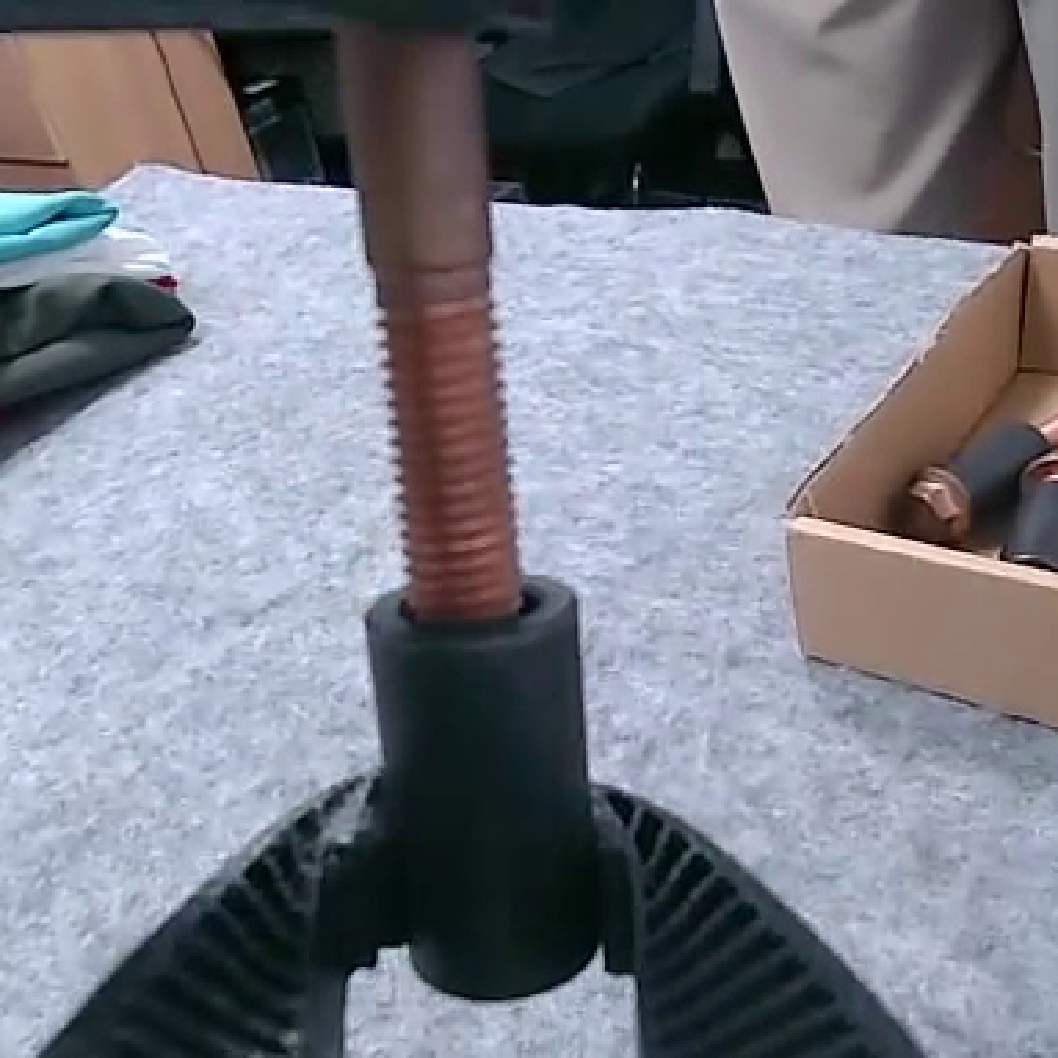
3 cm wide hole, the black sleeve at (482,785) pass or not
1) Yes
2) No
1) Yes
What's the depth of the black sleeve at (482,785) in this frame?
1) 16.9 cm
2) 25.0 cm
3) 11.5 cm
3) 11.5 cm
